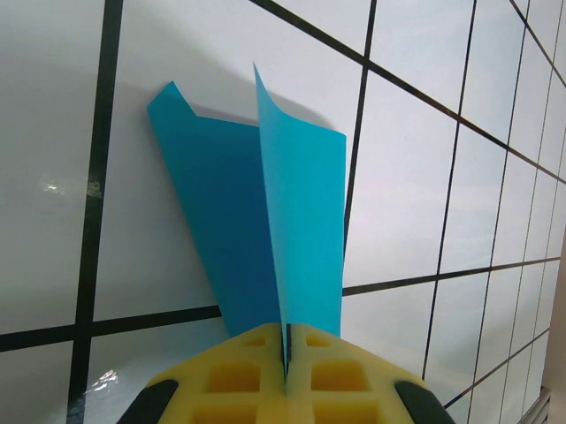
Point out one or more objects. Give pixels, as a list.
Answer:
- paper plane (273, 230)

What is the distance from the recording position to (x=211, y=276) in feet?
0.354

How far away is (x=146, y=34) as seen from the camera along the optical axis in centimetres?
8.9

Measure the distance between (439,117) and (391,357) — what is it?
13.8 centimetres

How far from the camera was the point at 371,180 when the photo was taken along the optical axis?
16.1cm

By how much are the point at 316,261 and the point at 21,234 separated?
3.60 inches

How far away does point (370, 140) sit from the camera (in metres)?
0.157

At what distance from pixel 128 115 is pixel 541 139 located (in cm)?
40.2

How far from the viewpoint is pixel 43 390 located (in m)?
0.082

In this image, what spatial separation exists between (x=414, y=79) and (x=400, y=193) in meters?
0.058

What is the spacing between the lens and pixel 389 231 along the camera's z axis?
0.176 meters

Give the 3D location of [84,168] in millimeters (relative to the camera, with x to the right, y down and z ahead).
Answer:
(-47, -11, 83)

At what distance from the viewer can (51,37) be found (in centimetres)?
7.6

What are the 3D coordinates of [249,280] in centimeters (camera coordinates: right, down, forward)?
(-1.0, 2.2, 11.5)

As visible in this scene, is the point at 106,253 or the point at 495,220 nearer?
the point at 106,253

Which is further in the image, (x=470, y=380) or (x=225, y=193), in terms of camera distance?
(x=470, y=380)

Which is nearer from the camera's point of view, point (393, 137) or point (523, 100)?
point (393, 137)

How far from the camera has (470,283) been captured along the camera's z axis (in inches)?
10.30
